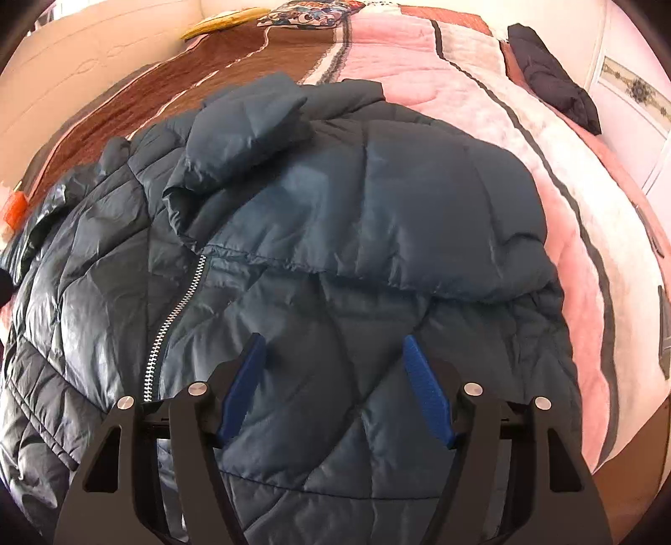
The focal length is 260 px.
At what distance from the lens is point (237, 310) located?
4.70 inches

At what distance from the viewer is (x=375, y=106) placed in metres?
0.215

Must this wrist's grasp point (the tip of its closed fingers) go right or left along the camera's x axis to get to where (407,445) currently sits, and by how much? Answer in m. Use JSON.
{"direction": "right", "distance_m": 0.027}

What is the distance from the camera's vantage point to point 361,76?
347 mm

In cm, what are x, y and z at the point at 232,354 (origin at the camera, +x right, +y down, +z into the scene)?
(-4.5, 3.5, 10.4)

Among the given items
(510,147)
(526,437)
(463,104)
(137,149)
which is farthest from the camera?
(463,104)

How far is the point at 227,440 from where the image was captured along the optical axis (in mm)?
61

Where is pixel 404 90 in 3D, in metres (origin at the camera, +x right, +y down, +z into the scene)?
(0.107, -0.289, 0.316)

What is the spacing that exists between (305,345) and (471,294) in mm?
84

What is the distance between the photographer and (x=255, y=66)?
16.82 inches

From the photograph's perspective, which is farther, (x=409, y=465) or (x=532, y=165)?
(x=532, y=165)

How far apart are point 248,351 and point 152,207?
0.148 m

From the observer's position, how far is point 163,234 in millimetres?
147

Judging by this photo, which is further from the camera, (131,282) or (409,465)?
(131,282)

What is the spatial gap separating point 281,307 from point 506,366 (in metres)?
0.114

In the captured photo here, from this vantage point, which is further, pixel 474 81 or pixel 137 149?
pixel 474 81

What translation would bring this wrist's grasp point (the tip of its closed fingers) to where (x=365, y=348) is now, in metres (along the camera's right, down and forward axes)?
(0.012, -0.006, -0.022)

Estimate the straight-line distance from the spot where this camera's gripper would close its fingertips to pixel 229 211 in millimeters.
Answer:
96

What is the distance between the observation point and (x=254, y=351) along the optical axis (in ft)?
0.309

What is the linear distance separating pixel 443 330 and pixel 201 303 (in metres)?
0.123

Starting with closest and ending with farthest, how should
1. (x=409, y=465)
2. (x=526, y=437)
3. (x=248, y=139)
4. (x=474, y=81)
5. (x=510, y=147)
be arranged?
(x=526, y=437) → (x=409, y=465) → (x=248, y=139) → (x=510, y=147) → (x=474, y=81)

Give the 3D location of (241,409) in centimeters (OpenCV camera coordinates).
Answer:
(-3.3, 4.6, 7.7)

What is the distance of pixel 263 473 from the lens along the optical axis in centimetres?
7.8

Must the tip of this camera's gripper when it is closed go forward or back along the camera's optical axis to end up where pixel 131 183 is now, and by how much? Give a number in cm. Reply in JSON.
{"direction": "forward", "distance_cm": 3.9}

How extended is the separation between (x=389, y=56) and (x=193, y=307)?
718 mm

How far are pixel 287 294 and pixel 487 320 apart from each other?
0.101m

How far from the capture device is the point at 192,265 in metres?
0.142
